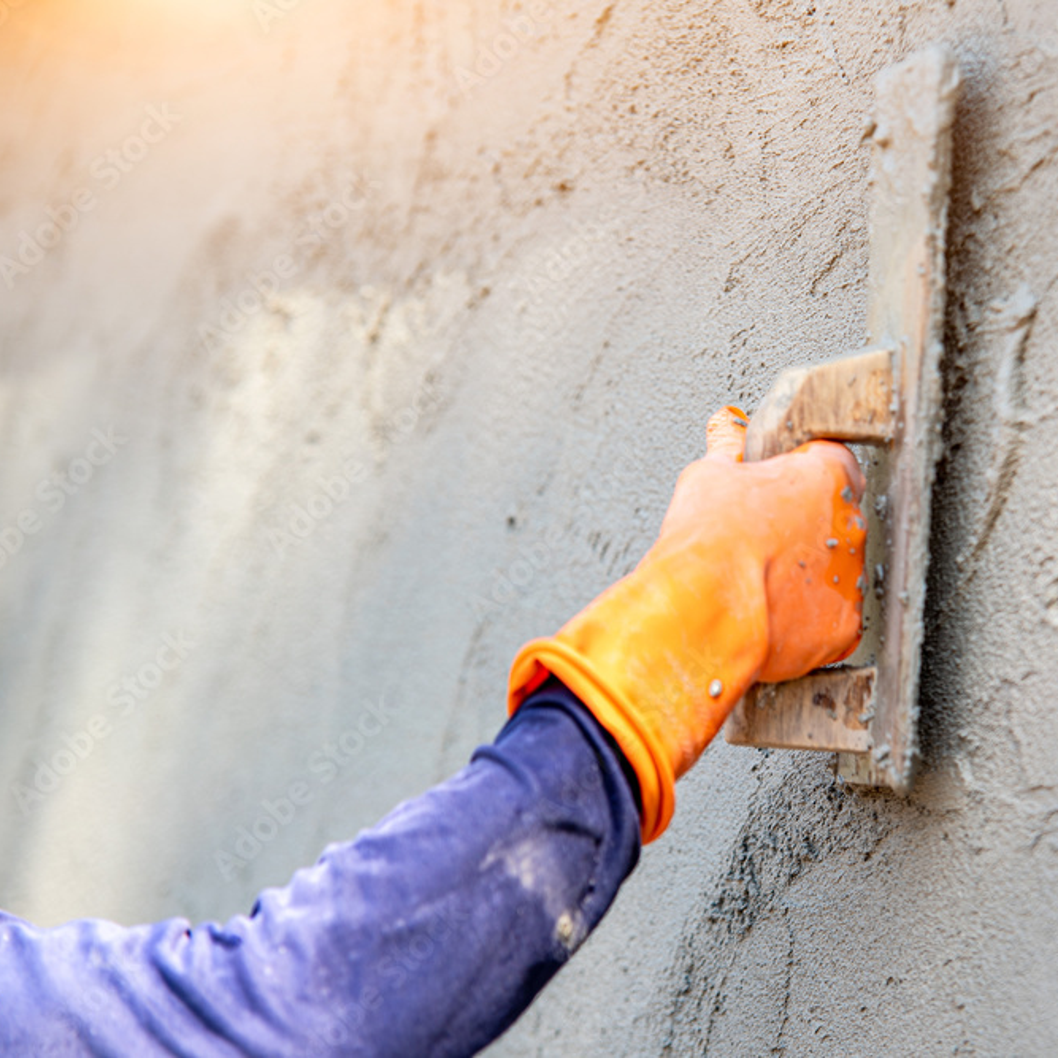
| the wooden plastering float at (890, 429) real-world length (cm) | 34.1 |
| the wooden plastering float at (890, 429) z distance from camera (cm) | 69.8 |
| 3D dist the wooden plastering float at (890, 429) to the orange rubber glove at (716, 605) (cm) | 13.4 |
